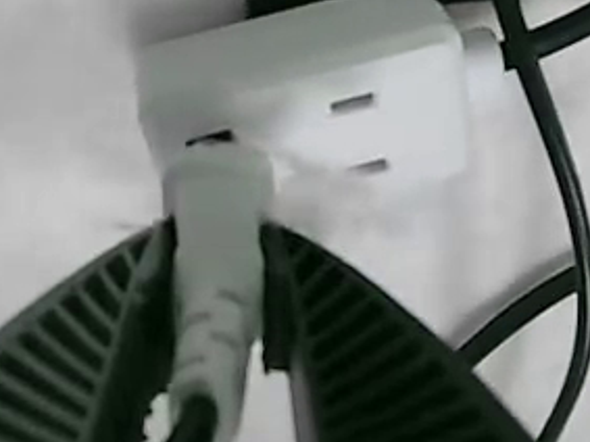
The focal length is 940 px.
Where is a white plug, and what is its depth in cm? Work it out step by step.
Location: (351, 84)
Edges: (307, 6), (333, 171)
Span in pixels = √((333 − 307)² + (171 − 6)²) = 167 px
Real span ≈ 2.6 cm
Depth = focal length × real span ÷ span in pixels = 940 × 2.6 ÷ 167 = 14.6 cm
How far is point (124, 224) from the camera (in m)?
0.165
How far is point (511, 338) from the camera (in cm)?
18.5
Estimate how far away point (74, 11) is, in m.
0.151
